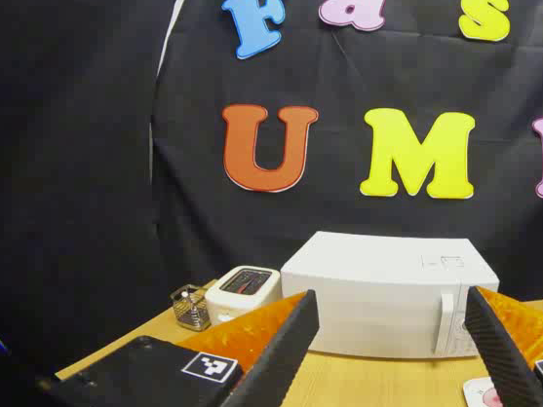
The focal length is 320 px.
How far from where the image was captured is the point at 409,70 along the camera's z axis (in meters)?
0.839

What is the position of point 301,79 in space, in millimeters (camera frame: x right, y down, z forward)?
(78, -461, 960)

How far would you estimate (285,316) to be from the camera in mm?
140

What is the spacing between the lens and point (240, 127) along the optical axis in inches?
40.66

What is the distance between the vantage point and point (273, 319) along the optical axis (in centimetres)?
13.8

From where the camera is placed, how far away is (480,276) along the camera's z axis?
490 mm

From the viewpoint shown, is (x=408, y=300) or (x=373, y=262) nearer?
(x=408, y=300)

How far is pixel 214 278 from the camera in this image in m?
1.153

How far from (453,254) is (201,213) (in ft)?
2.671

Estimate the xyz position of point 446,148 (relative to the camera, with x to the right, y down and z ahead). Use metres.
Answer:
(0.527, -0.187, 0.827)

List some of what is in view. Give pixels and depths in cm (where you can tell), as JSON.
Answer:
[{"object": "microwave oven", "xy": [390, 295], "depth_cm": 53.9}, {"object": "toaster", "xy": [243, 291], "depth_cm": 68.7}, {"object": "small wire basket", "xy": [190, 308]}]

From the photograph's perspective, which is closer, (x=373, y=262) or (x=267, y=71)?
(x=373, y=262)

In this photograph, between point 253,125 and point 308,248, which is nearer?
point 308,248

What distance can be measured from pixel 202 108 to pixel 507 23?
115.1 cm

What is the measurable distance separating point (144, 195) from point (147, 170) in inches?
3.76

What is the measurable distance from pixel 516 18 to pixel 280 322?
1263 millimetres

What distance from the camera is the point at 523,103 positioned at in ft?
2.324

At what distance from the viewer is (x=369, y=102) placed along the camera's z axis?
0.901 metres
